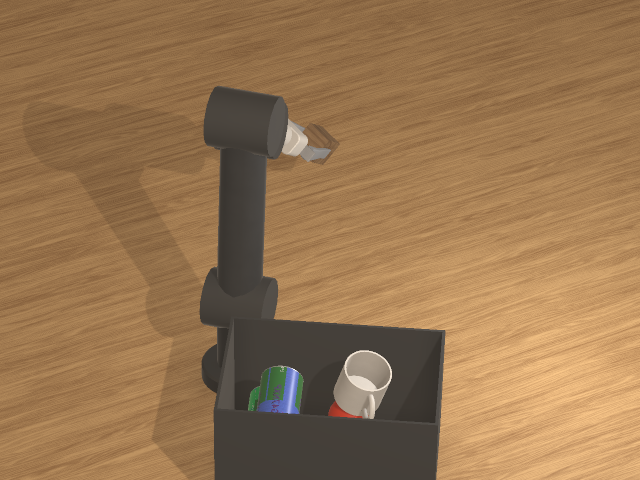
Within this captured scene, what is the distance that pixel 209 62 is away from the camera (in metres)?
5.610

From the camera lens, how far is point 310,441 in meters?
4.331

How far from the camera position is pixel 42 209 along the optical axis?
5152 millimetres

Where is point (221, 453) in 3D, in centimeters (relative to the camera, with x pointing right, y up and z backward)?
(-16.9, -36.5, -436.5)

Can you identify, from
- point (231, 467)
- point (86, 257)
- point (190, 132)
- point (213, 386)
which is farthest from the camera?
point (190, 132)

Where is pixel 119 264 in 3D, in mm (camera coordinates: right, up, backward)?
(-394, -48, -5006)

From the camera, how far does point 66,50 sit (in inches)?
222.13

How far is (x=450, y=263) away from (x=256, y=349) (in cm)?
61.9

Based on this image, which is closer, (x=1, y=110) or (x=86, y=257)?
(x=86, y=257)

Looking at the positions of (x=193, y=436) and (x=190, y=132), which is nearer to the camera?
(x=193, y=436)

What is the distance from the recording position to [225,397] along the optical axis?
445.0cm

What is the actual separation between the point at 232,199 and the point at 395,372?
42.8 centimetres

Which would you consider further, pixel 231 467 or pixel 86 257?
pixel 86 257

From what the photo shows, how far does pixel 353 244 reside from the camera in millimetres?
5071

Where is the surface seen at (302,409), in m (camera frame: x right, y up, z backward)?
(-0.032, -0.307, -4.624)

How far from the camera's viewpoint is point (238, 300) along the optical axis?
4.577m

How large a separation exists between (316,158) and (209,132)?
0.559m

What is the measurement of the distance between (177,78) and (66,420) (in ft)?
3.819

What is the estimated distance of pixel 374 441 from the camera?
14.170 ft

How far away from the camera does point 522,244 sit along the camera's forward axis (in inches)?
199.95

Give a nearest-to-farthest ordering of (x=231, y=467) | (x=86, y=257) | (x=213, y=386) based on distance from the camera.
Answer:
(x=231, y=467), (x=213, y=386), (x=86, y=257)

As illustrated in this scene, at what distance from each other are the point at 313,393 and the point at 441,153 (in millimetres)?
907

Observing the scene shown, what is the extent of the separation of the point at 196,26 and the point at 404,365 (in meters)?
1.446
